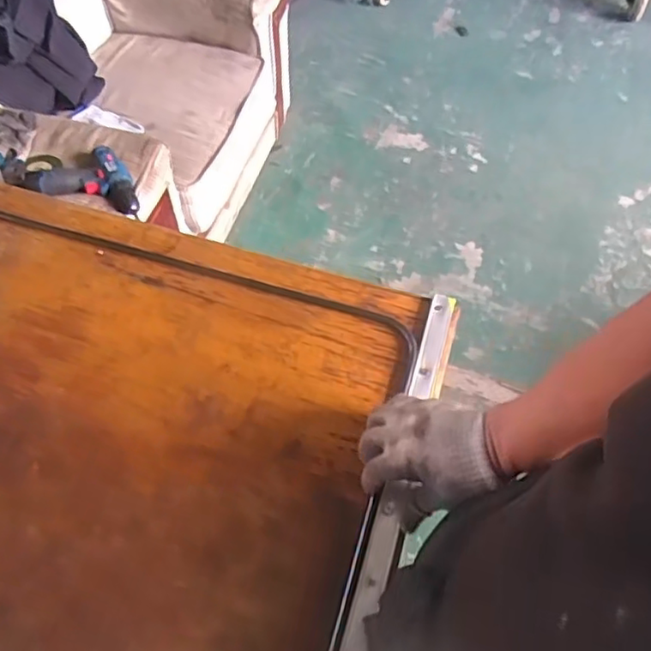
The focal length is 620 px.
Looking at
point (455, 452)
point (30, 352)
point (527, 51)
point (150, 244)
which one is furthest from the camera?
point (527, 51)

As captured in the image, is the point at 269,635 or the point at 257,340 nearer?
the point at 269,635

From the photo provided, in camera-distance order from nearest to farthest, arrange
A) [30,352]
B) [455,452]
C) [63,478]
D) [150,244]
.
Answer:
[455,452] → [63,478] → [30,352] → [150,244]

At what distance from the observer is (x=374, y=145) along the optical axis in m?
2.045

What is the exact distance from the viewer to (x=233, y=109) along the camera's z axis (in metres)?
1.636

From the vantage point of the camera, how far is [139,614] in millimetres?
651

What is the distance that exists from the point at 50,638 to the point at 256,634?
0.207 meters

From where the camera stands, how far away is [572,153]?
2054 millimetres

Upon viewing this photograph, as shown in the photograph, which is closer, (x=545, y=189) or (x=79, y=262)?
(x=79, y=262)

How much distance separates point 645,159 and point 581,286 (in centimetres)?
58.6

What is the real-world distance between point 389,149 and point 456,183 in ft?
0.824

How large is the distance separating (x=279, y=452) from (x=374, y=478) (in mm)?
126

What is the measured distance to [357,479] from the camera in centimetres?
71.3

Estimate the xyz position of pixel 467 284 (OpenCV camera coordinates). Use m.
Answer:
(0.398, -0.119, 1.767)

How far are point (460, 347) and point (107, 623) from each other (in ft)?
3.921

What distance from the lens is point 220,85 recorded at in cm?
164.6

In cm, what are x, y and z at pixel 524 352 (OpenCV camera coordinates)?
(52.6, 6.7, 168.3)

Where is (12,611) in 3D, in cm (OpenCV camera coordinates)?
(-32.0, 29.0, 64.5)

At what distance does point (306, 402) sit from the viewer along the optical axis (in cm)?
75.4

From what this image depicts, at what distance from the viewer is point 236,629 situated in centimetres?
64.4

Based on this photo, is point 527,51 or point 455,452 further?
point 527,51

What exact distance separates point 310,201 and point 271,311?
1164mm

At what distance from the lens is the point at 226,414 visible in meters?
0.746
